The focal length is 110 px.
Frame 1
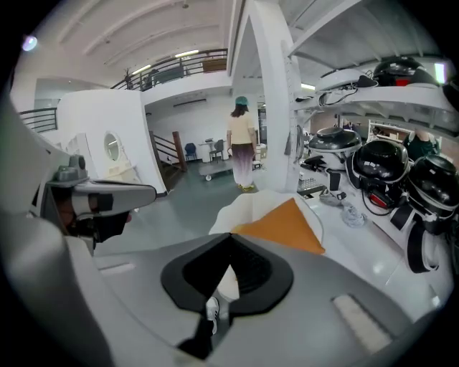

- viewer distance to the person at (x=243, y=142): 1.44 metres
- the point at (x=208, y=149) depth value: 3.81 metres
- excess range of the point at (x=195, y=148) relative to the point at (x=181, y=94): 1.50 metres
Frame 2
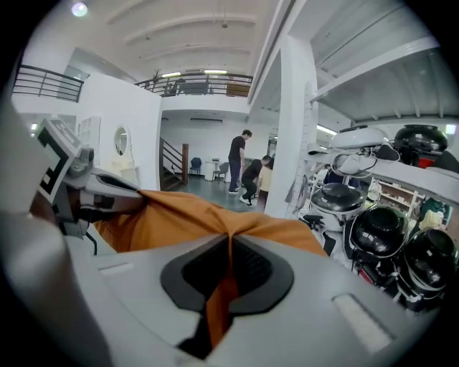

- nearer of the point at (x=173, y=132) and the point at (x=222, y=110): the point at (x=222, y=110)
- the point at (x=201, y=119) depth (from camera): 3.40 metres
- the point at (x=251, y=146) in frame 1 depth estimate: 1.48 metres
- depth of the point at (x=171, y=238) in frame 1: 1.09 metres
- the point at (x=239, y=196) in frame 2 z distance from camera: 2.88 metres
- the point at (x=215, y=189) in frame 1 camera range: 2.06 metres
